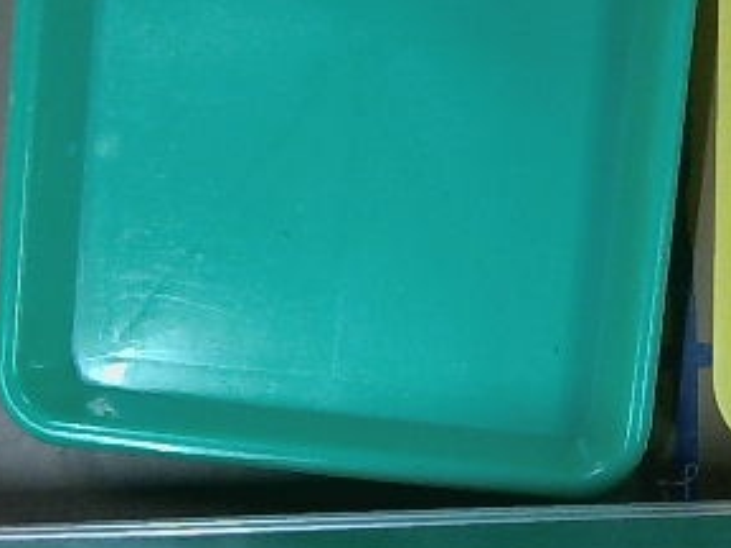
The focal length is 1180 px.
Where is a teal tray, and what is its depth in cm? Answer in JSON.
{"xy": [354, 31], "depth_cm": 45.9}
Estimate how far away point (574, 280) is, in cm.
46.3
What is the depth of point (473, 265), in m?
0.464
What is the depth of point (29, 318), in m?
0.455
